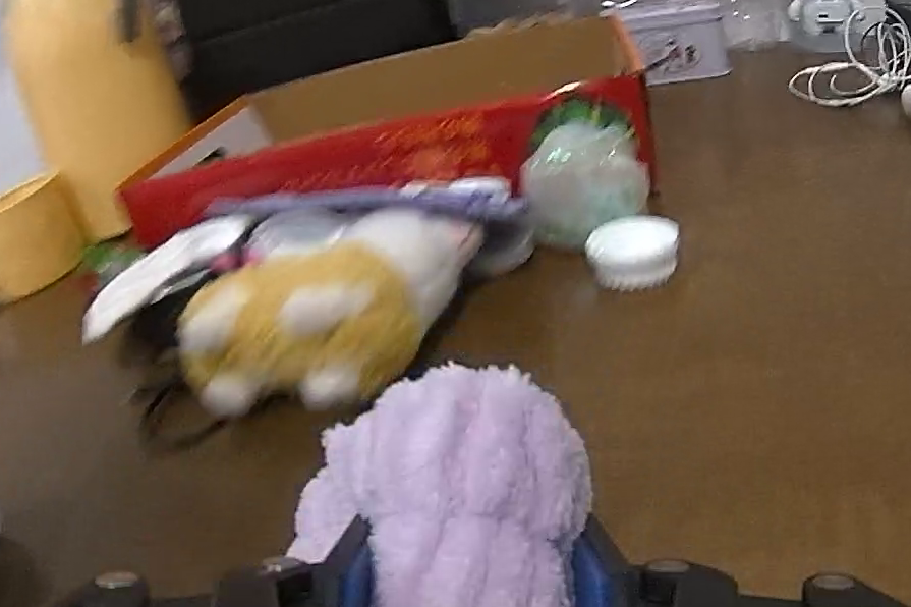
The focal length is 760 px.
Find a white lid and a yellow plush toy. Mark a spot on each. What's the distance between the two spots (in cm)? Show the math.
White lid: at (634, 251), depth ≈ 31.7 cm
Yellow plush toy: at (329, 324), depth ≈ 26.7 cm
Offset in the image plane ≈ 12.4 cm
Depth offset = 31.7 - 26.7 = 5.0 cm
Distance = √(offset in the image plane² + depth offset²) = √(12.4² + 5.0²) = 13.4 cm
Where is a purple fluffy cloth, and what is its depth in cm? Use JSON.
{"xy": [464, 466], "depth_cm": 12.5}
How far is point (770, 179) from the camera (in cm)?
38.9
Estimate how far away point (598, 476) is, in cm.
23.4
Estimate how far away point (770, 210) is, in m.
0.359
